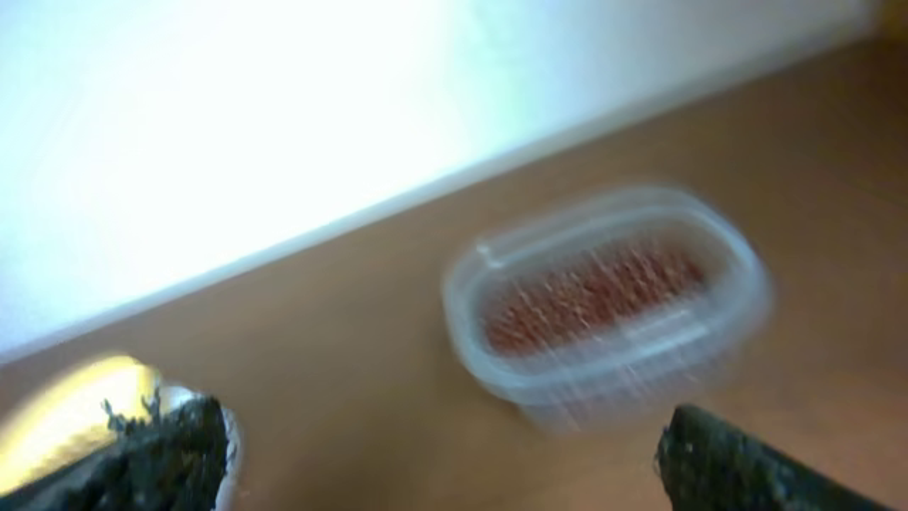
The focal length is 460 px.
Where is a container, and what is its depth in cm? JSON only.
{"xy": [650, 356], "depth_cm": 21.1}
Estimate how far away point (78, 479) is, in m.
0.061
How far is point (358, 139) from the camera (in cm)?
55.6
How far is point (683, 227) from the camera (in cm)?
28.2
